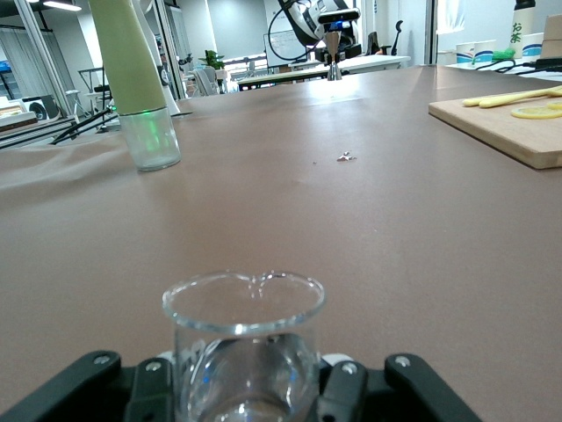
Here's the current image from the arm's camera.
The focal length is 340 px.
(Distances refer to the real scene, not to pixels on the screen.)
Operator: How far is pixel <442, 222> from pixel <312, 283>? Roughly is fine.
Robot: 0.12m
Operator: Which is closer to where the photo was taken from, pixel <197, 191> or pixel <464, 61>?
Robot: pixel <197, 191>
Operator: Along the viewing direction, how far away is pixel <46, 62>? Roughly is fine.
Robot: 1.63m
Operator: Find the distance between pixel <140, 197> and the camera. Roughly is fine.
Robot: 0.40m
